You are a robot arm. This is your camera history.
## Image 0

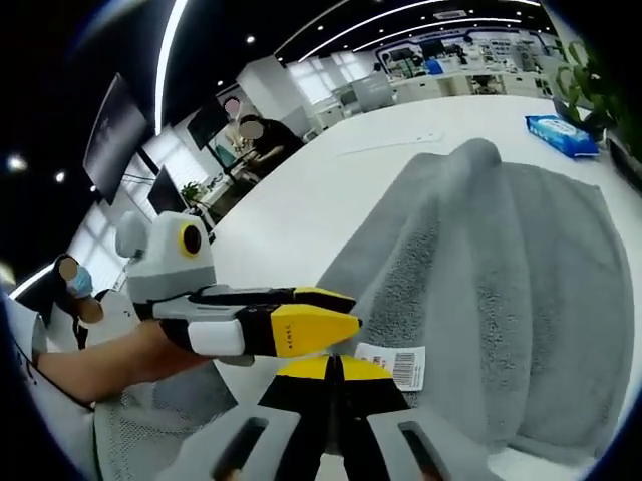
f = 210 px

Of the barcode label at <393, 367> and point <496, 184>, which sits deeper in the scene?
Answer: Point <496, 184>
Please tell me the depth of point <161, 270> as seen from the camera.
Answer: 4.3 inches
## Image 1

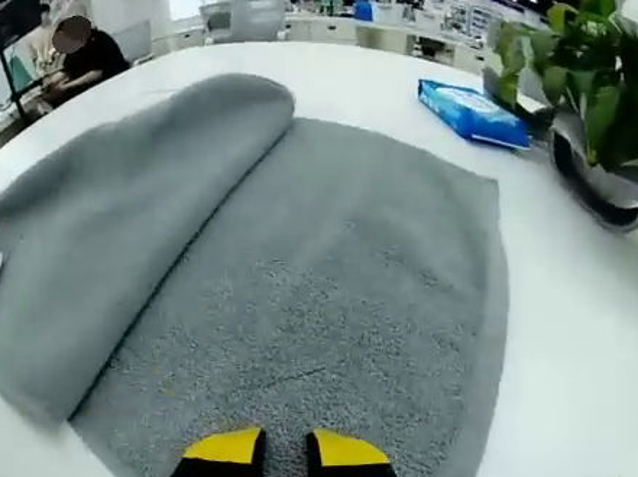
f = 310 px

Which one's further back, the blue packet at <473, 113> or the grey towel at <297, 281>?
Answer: The blue packet
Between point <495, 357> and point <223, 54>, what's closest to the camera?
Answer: Point <495, 357>
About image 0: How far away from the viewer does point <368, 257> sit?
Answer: 9.6 inches
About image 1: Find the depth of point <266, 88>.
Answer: 10.8 inches
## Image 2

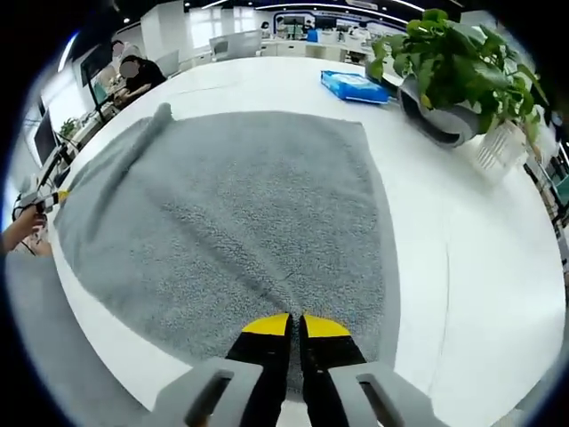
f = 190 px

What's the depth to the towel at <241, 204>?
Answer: 6.2 inches
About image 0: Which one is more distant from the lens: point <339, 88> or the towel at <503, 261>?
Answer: Point <339, 88>
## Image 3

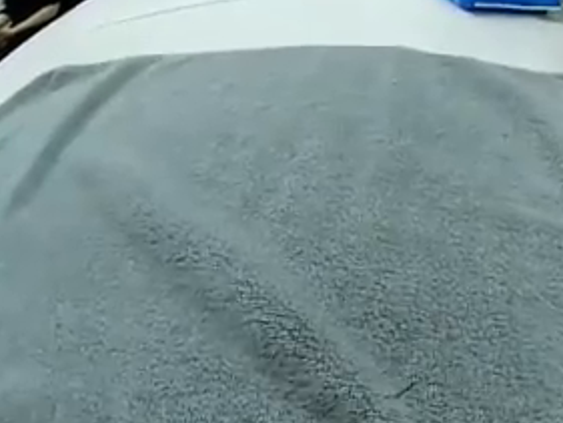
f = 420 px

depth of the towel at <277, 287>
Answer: 6.0 inches
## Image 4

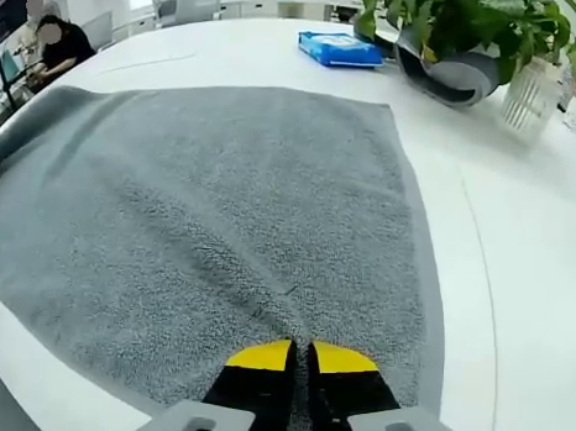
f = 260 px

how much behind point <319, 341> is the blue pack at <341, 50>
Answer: 9.6 inches
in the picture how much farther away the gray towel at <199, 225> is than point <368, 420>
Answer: 4.3 inches
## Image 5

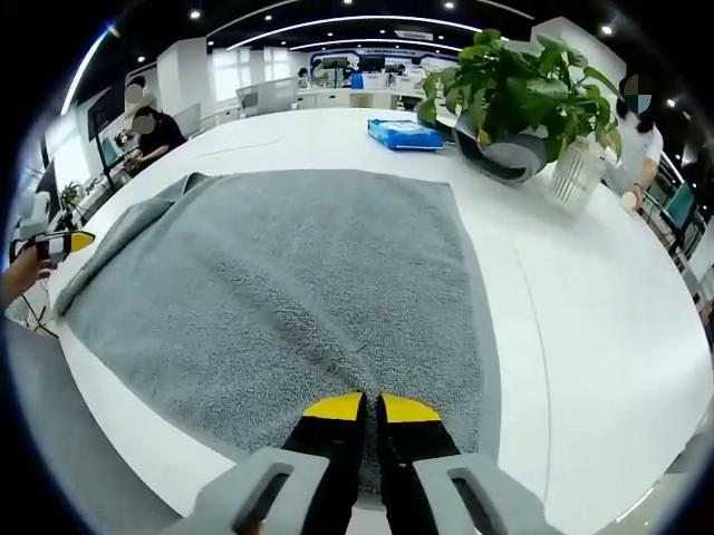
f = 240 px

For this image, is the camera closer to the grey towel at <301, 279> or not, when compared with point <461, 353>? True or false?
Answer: False
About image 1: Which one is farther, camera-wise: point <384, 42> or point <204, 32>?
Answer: Point <384, 42>
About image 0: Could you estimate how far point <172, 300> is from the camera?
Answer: 4.5 inches
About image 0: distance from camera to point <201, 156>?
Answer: 130.7 inches
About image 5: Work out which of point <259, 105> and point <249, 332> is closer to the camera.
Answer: Point <249, 332>
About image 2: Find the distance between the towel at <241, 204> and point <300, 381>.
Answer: 5.7 inches
